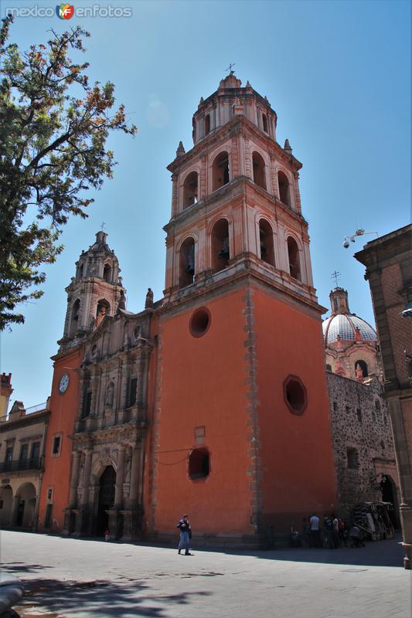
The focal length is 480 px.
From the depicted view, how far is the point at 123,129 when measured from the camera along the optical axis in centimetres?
1305

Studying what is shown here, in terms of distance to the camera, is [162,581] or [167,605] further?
[162,581]

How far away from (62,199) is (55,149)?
1295 millimetres

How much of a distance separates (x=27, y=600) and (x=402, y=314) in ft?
29.5

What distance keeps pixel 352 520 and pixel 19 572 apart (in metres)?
13.3

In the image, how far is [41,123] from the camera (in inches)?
449

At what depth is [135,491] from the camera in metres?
18.9

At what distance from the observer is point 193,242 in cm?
2198

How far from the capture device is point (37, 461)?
27.8 metres

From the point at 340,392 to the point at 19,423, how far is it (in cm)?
2076

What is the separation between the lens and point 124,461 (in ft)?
65.6

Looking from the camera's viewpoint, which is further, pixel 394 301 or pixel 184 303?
pixel 184 303

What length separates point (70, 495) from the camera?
22.7 meters

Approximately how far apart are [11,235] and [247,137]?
1312 centimetres

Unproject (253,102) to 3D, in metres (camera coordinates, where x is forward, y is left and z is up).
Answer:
(23.39, -2.32, 10.18)

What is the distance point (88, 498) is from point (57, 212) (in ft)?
47.2

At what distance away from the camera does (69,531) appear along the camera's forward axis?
22031 millimetres

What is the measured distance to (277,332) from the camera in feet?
58.1

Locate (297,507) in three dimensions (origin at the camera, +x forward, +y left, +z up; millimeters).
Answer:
(15586, -2993, -6506)

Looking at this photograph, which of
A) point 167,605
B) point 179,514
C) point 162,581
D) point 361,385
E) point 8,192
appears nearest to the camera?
point 167,605

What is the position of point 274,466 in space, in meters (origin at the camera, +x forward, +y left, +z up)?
(15.22, -2.20, -5.04)

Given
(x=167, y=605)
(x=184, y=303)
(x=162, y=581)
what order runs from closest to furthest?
(x=167, y=605), (x=162, y=581), (x=184, y=303)
